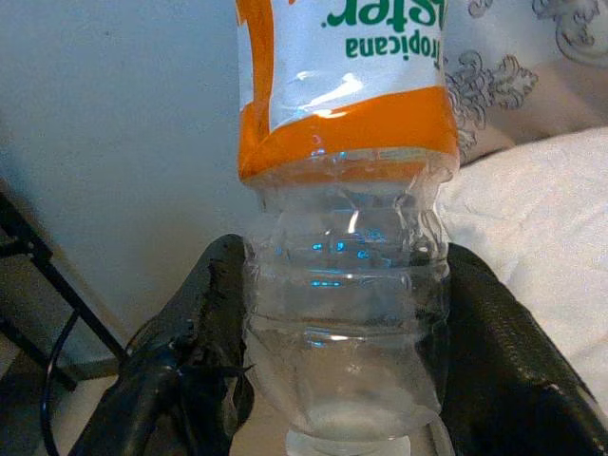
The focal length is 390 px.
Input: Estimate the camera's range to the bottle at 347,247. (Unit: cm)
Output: 7.4 centimeters.
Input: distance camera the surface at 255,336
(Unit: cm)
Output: 8.0 centimeters.
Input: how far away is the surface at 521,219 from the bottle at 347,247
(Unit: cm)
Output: 36.1 centimeters.
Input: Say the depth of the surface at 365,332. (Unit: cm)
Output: 7.4 centimeters.
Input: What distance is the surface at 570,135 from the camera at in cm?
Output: 47.0 centimeters.
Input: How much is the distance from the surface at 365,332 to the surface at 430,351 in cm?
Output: 1.4 centimeters.
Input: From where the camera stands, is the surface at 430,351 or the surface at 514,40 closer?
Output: The surface at 430,351.
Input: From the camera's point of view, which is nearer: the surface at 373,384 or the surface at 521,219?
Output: The surface at 373,384.
